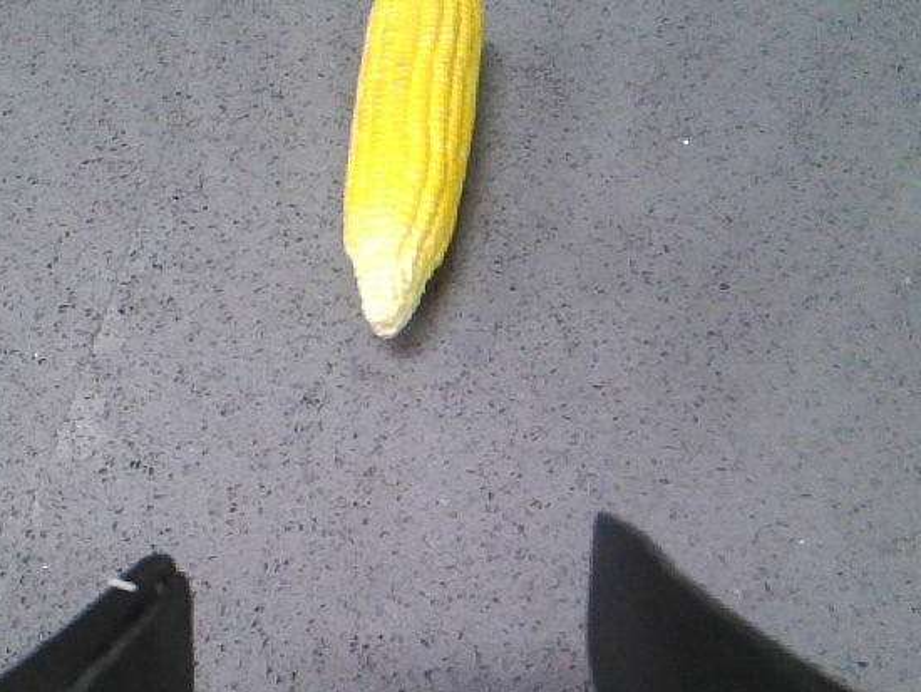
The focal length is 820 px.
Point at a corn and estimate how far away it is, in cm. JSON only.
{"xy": [412, 121], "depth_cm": 31.0}
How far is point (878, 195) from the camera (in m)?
0.35
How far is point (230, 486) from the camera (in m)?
0.28
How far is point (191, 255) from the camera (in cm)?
33.1
